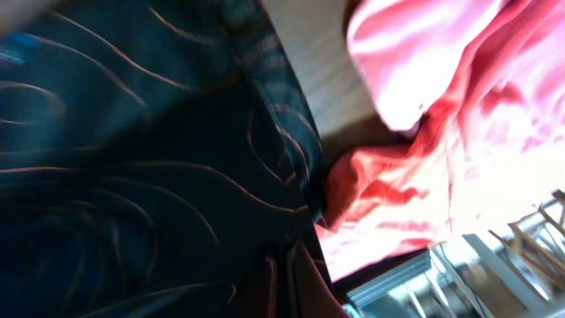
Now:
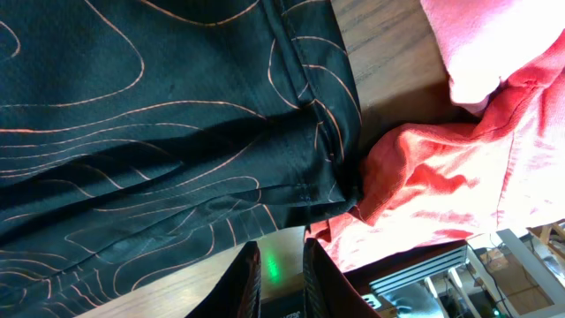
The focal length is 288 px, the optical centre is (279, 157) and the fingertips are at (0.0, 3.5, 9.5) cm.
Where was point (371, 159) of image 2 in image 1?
[331, 178]
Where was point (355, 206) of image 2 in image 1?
[321, 218]
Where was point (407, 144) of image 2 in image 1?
[359, 164]
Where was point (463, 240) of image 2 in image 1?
[425, 247]
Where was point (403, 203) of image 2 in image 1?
[366, 215]
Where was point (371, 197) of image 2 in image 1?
[333, 209]
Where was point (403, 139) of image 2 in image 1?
[355, 160]
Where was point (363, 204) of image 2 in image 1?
[326, 215]
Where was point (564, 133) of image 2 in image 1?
[483, 149]
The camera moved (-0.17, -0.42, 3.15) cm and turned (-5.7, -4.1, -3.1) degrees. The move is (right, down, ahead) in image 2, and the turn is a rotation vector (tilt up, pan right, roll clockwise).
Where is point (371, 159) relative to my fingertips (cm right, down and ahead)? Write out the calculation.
Match in image 1: (331, 178)
Lens distortion: small
Without the rotation = (331, 178) rotated by (5.7, 4.1, 3.1) degrees = (352, 153)
Shift in x = 352 - 371 = -19 px
Pixels from centre = 352 - 279 = 73 px
Depth = (focal length · move right - pixels from centre · move ahead) / shift = (288 · (-0.17) - 73 · 3.15) / (-19) = (-48.96 - 229.95) / (-19) = -278.91 / (-19) = 14.7 cm
Right of the camera = (x - centre x) · depth / focal length = (371 - 279) · 14.7 / 288 = 4.7 cm
Down from the camera = (y - centre y) · depth / focal length = (159 - 157) · 14.7 / 288 = 0.1 cm
From the fingertips = (right, down, depth) - fingertips = (4.7, 0.1, 14.7) - (0.0, 3.5, 9.5) = (4.7, -3.4, 5.2) cm
If I closed now, would that point be between the fingertips? no
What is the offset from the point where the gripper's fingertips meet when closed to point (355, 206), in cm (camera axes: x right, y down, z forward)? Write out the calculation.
Match in image 1: (321, 218)
Lens distortion: small
Without the rotation = (321, 218) rotated by (5.7, 4.1, 3.1) degrees = (339, 192)
Shift in x = 339 - 355 = -16 px
Pixels from centre = 339 - 279 = 60 px
Depth = (focal length · move right - pixels from centre · move ahead) / shift = (288 · (-0.17) - 60 · 3.15) / (-16) = (-48.96 - 189) / (-16) = -237.96 / (-16) = 14.9 cm
Right of the camera = (x - centre x) · depth / focal length = (355 - 279) · 14.9 / 288 = 3.9 cm
Down from the camera = (y - centre y) · depth / focal length = (206 - 157) · 14.9 / 288 = 2.5 cm
From the fingertips = (right, down, depth) - fingertips = (3.9, 2.5, 14.9) - (0.0, 3.5, 9.5) = (3.9, -1.0, 5.4) cm
If I closed now, would that point be between the fingertips? no
